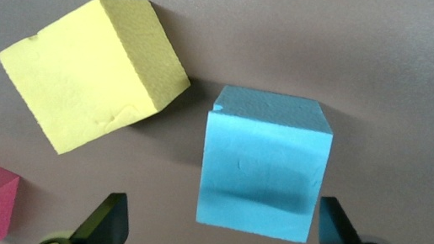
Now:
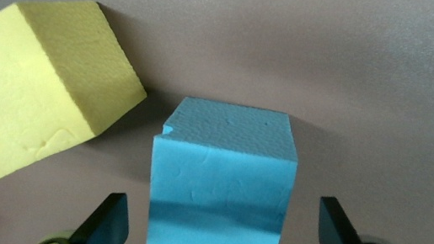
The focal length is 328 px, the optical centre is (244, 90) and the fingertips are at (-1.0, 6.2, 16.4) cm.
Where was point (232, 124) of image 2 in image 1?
[271, 106]
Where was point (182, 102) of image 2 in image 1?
[223, 89]
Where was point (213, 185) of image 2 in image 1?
[258, 155]
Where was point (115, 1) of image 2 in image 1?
[166, 0]
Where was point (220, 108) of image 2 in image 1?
[257, 94]
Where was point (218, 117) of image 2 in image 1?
[258, 100]
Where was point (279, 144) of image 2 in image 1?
[314, 121]
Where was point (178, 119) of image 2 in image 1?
[224, 100]
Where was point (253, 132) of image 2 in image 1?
[290, 112]
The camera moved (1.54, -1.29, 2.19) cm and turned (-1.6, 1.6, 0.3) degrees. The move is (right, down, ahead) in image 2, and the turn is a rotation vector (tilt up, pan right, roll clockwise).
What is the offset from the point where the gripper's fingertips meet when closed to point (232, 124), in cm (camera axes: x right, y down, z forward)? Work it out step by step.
Match in image 1: (271, 106)
Lens distortion: small
With the camera's turn undone = (271, 106) rotated by (1.6, -1.6, -0.3) degrees = (262, 97)
Shift in x = 262 − 232 = 30 px
Pixels from centre = 262 − 244 = 18 px
Depth = (focal length × move right − pixels from centre × move ahead) / shift = (328 × 1.54 − 18 × 2.19) / 30 = (505.12 − 39.42) / 30 = 465.7 / 30 = 15.5 cm
Right of the camera = (x − centre x) × depth / focal length = (232 − 244) × 15.5 / 328 = -0.6 cm
Down from the camera = (y − centre y) × depth / focal length = (124 − 90) × 15.5 / 328 = 1.6 cm
Offset = (right, down, depth) − fingertips = (-0.6, 1.6, 15.5) − (-1.0, 6.2, 16.4) = (0.4, -4.6, -0.9) cm
Between the fingers? no
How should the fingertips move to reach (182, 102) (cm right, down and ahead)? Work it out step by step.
Match in image 1: (223, 89)
Lens distortion: small
With the camera's turn undone = (223, 89) rotated by (1.6, -1.6, -0.3) degrees = (214, 80)
Shift in x = 214 − 182 = 32 px
Pixels from centre = 214 − 244 = -30 px
Depth = (focal length × move right − pixels from centre × move ahead) / shift = (328 × 1.54 − (-30) × 2.19) / 32 = (505.12 − (-65.7)) / 32 = 570.82 / 32 = 17.8 cm
Right of the camera = (x − centre x) × depth / focal length = (182 − 244) × 17.8 / 328 = -3.4 cm
Down from the camera = (y − centre y) × depth / focal length = (102 − 90) × 17.8 / 328 = 0.7 cm
Offset = (right, down, depth) − fingertips = (-3.4, 0.7, 17.8) − (-1.0, 6.2, 16.4) = (-2.4, -5.5, 1.4) cm
Between the fingers? no
